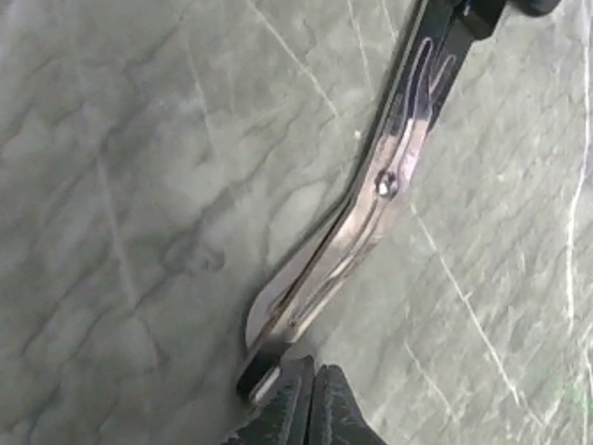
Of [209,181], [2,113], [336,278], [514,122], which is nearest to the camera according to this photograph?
[2,113]

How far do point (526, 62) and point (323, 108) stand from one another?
0.241ft

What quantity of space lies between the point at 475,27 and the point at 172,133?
3.26 inches

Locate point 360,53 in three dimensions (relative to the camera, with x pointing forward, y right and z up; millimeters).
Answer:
(151, 14, 35)

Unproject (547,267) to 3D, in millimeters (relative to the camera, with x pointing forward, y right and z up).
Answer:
(212, 79, -14)

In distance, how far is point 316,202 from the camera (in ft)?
0.488

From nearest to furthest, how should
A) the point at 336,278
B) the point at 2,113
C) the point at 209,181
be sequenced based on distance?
the point at 2,113
the point at 209,181
the point at 336,278

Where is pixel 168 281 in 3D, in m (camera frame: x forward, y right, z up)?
(0.129, -0.023, -0.011)

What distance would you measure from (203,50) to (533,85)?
0.344ft

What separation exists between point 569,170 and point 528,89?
35 mm

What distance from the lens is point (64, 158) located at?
0.115 metres

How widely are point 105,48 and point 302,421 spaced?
0.067m

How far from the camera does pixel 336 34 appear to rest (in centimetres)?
14.6

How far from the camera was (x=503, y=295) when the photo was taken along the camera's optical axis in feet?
0.651

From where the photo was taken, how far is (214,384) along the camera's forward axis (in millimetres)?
138

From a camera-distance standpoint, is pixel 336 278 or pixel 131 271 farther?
pixel 336 278

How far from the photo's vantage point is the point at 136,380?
127 millimetres

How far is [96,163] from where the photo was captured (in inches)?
4.64

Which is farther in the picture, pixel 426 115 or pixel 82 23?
pixel 426 115

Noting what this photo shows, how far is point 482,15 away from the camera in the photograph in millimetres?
166

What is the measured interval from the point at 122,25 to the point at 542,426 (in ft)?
0.610

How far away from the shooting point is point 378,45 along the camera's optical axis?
0.504 feet

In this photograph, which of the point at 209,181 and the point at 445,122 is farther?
the point at 445,122
